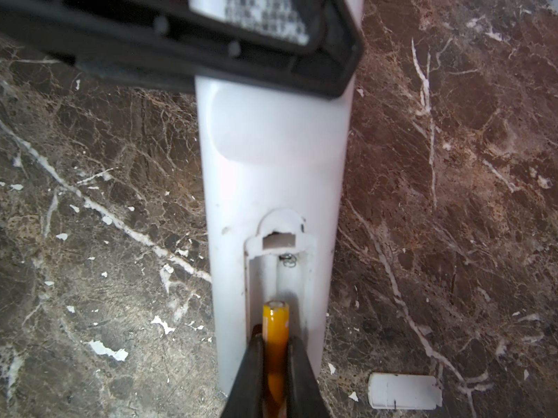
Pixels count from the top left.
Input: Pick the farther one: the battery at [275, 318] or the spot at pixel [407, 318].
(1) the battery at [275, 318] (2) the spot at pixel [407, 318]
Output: 2
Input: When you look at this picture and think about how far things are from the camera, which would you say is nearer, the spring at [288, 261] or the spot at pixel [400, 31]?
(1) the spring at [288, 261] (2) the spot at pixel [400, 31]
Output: 1
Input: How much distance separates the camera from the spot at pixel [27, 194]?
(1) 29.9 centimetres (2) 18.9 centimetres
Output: 2
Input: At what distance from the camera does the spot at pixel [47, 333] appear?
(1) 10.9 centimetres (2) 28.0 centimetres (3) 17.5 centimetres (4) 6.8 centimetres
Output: 3
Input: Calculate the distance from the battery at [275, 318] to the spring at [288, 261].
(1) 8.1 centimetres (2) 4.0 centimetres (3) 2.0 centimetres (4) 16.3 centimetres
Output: 3
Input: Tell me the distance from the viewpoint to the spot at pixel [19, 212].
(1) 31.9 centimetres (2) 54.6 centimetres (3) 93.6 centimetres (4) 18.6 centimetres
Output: 4
